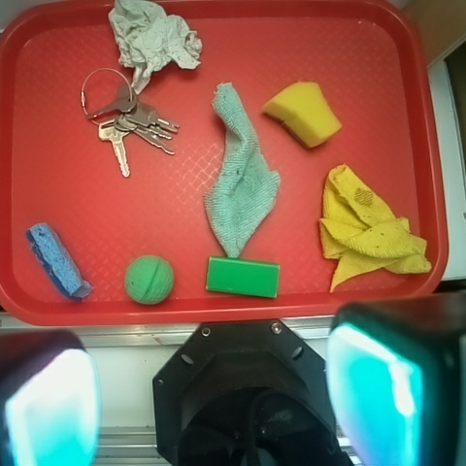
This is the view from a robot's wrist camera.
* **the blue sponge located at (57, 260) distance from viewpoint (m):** 0.258
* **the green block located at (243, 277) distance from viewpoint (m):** 0.265
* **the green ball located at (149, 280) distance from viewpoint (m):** 0.250
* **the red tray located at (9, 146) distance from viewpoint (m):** 0.281
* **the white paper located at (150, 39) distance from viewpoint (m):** 0.262
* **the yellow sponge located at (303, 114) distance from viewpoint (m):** 0.264
